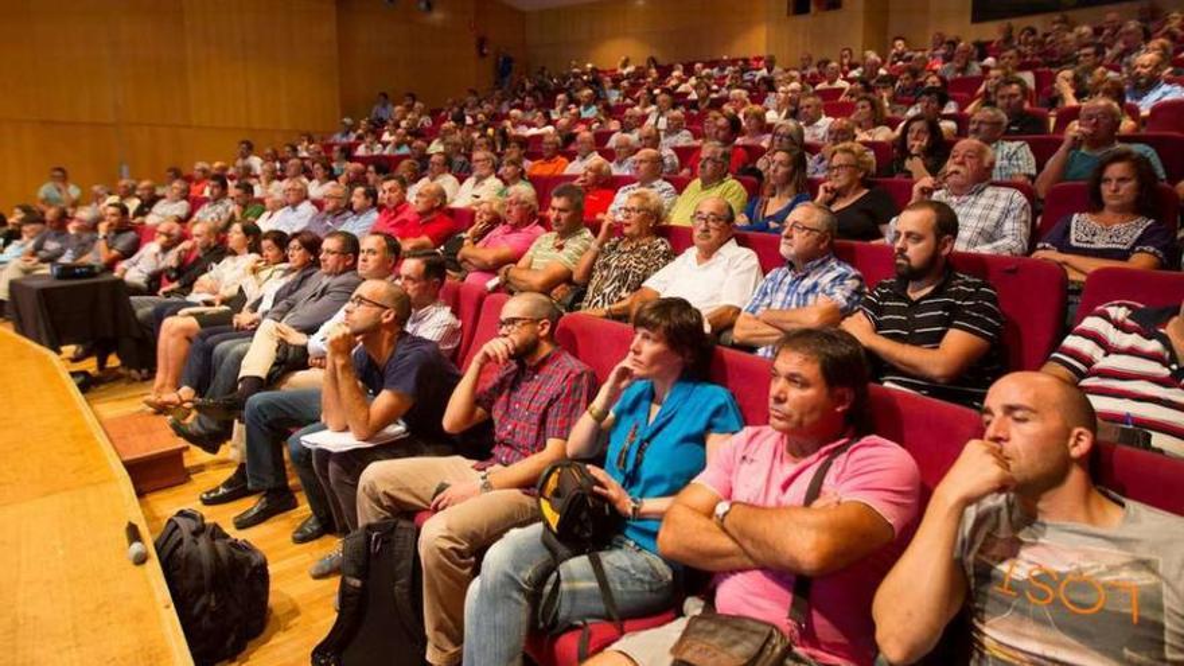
In three-dimensional space, how far apart are the shoulder bag strap at pixel (807, 501) and the short-sleeved shirt at pixel (665, 443)?
0.48 m
Pick the nearer of the shoulder bag strap at pixel (807, 501) and the short-sleeved shirt at pixel (665, 443).
the shoulder bag strap
Give me the longest visible dimension of the white notebook.
0.34 m
What's the distance between the black backpack at pixel (576, 536) and the white notebook at pixel (349, 439)?
1.07 m
Along whichever side is longest, how long is the black backpack at pixel (576, 536)?
0.48 m
Who's closer to the camera, the black backpack at pixel (576, 536) or the white notebook?
the black backpack
